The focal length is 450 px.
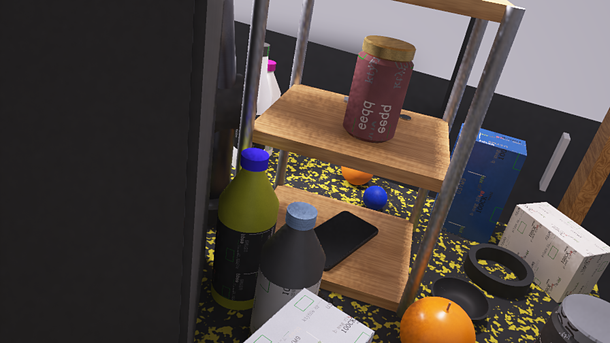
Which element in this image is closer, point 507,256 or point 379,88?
point 379,88

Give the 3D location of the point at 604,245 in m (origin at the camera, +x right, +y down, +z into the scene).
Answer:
(0.432, 0.106, 0.650)

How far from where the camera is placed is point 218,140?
63.5 cm

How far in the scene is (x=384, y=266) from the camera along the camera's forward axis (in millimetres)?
640

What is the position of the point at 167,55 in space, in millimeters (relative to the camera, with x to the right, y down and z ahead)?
(-71, -60, 234)

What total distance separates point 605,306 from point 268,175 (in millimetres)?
550

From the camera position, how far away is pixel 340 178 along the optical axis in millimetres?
879

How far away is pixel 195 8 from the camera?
227mm

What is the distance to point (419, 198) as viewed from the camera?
72.7 centimetres

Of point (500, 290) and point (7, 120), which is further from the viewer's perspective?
point (500, 290)

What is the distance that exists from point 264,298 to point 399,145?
24.5cm

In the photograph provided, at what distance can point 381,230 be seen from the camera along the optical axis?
718mm

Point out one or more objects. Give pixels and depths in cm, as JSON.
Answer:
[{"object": "bowl", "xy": [462, 296], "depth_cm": 62.7}, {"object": "ball", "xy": [374, 197], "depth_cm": 77.1}, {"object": "box", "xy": [485, 185], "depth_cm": 71.8}, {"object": "bottle", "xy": [288, 264], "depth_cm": 43.4}]

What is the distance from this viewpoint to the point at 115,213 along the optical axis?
0.910ft

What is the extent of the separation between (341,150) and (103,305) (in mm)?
298

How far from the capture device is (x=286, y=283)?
438 millimetres

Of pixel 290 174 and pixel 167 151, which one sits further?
pixel 290 174

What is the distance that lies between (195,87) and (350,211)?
0.533 metres
